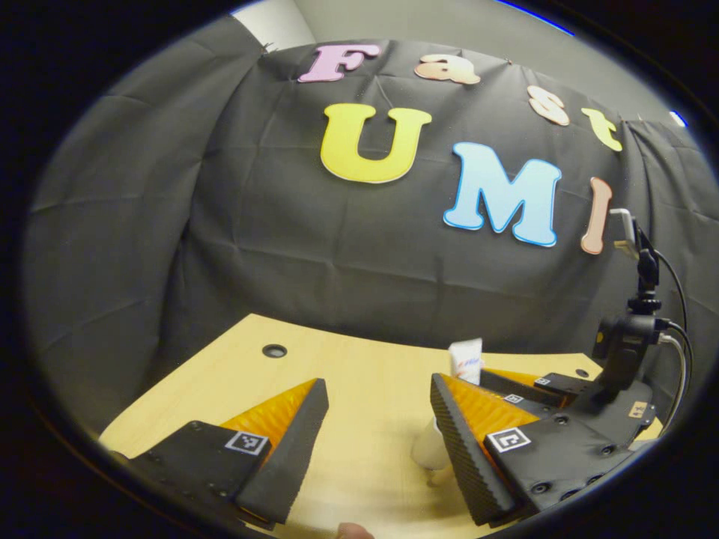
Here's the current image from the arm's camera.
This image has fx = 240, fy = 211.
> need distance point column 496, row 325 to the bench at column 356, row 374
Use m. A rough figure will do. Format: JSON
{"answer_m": 0.49}
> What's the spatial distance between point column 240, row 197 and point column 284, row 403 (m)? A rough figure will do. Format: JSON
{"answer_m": 0.78}
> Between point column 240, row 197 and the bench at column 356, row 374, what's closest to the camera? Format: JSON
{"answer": "bench at column 356, row 374"}
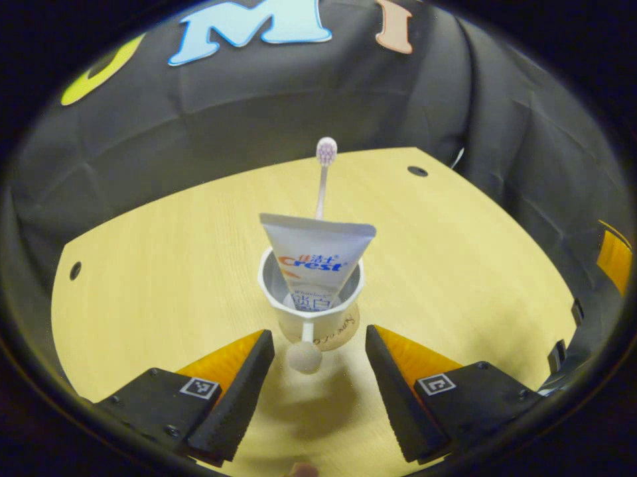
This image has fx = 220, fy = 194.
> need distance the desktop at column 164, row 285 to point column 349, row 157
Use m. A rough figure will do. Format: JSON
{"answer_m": 0.53}
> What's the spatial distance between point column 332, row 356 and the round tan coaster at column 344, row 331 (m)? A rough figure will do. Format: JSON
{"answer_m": 0.04}
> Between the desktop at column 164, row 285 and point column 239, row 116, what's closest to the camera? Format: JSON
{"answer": "desktop at column 164, row 285"}
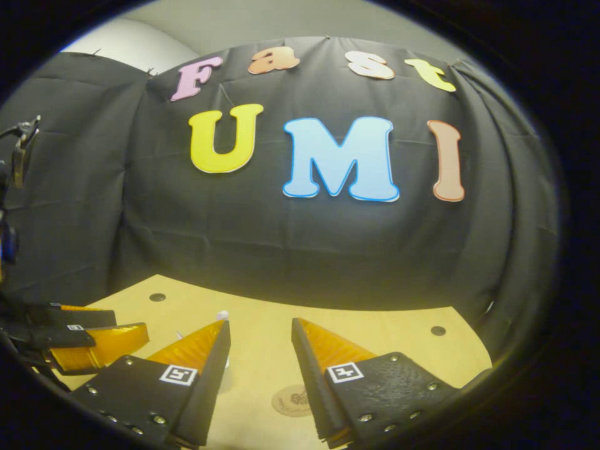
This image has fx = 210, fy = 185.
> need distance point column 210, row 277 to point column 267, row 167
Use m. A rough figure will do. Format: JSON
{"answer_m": 0.50}
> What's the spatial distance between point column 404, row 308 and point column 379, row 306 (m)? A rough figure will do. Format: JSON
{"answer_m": 0.10}
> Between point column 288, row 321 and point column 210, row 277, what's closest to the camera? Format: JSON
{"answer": "point column 288, row 321"}
